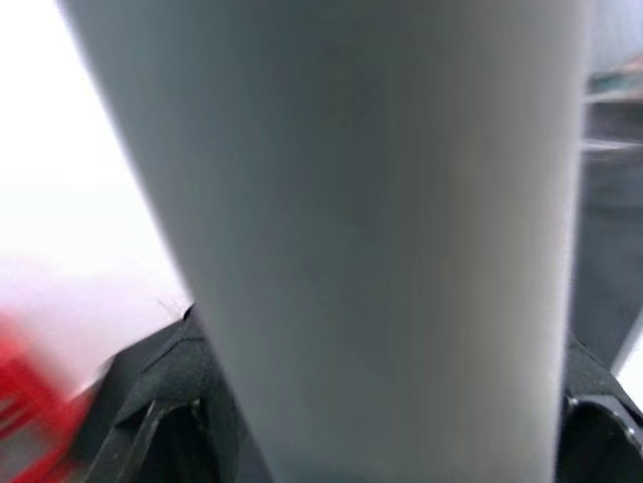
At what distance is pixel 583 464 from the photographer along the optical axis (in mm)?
63

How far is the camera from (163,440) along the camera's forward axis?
6.1 centimetres

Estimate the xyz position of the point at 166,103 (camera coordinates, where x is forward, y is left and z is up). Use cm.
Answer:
(4.4, 1.7, 1.4)

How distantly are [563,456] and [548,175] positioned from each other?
4.8 centimetres

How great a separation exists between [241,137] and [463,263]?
2.9cm

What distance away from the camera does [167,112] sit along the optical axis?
0.045 metres

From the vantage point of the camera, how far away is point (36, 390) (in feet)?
2.712

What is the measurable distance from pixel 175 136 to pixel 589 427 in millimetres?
72

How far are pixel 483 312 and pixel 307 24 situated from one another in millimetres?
39

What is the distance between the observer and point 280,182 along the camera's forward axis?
45 mm

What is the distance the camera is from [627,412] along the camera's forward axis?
60 mm

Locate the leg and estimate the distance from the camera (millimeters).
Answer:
(373, 231), 46 millimeters

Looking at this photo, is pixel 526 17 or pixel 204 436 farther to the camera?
pixel 204 436

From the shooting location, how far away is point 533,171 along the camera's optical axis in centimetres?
4.6

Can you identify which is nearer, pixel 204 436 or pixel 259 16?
pixel 259 16

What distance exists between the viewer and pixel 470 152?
0.042m

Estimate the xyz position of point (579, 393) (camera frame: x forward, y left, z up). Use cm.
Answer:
(6.2, -3.9, -2.4)
